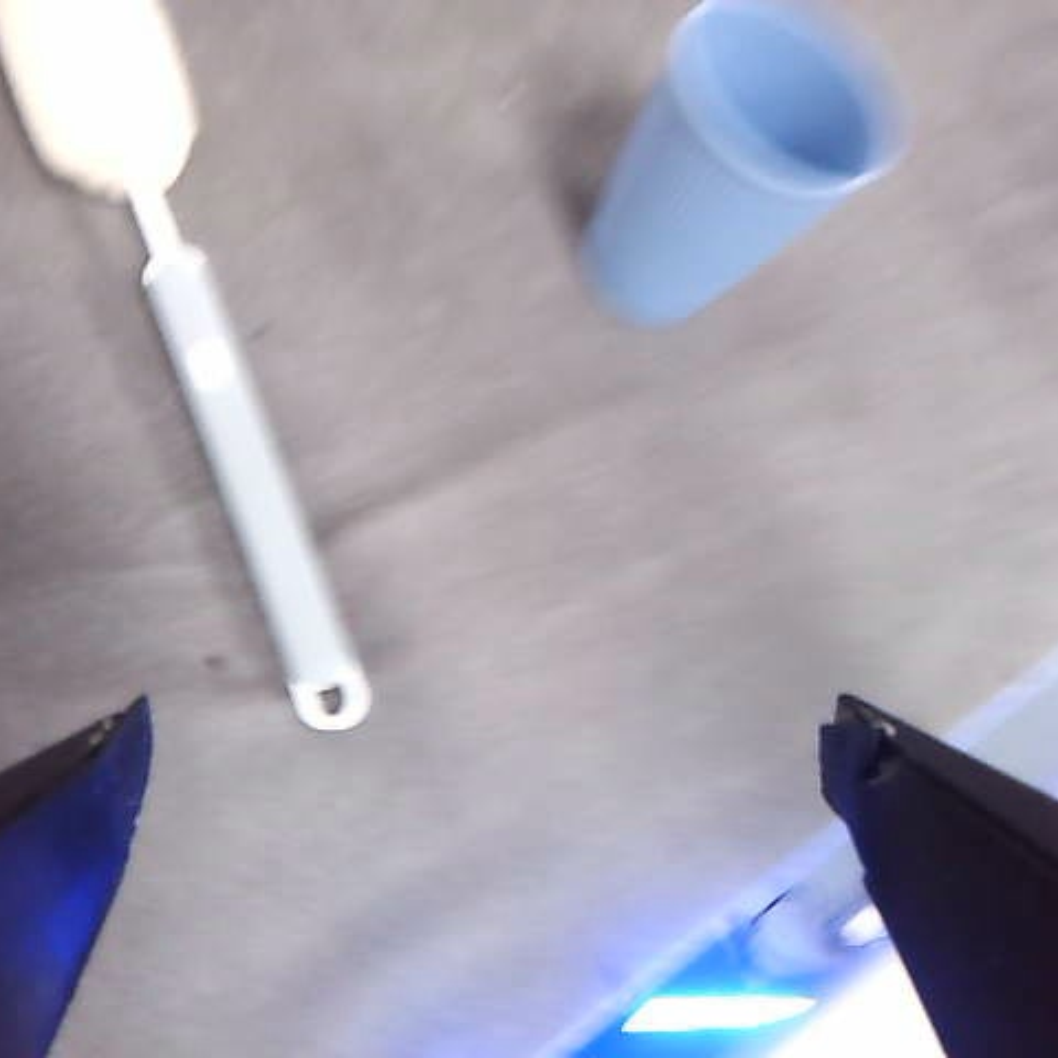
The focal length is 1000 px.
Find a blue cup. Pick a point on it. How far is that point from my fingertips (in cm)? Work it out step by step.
Where the fingertips would meet: pixel (492, 732), depth ≈ 13.3 cm
Blue cup: pixel (768, 122), depth ≈ 36.7 cm
Ahead = object depth - fingertip depth = 36.7 - 13.3 = 23.4 cm
Right of the fingertips ≈ 10.0 cm
Down from the fingertips ≈ -17.6 cm
Total distance = √(ahead² + right² + down²) = √(23.4² + 10.0² + (-17.6)²) = 30.9 cm
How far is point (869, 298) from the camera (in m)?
0.466
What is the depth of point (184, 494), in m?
0.327
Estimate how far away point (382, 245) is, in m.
0.390
